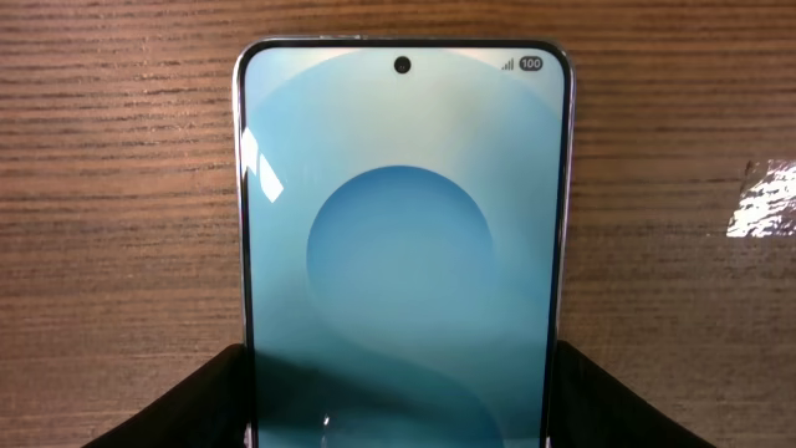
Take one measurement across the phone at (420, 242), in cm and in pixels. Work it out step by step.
True size: about 6.8 cm
Edge pixels: (241, 242), (562, 242)
Apparent size = 562 - 241 = 321 px
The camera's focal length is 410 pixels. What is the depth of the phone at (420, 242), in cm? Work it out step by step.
Depth = focal length * true size / apparent size = 410 * 6.8 / 321 = 8.7 cm
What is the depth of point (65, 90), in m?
0.092
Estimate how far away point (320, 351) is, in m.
0.090
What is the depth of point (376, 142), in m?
0.083
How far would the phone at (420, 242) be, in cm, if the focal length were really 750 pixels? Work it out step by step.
Depth = focal length * true size / apparent size = 750 * 6.8 / 321 = 15.9 cm
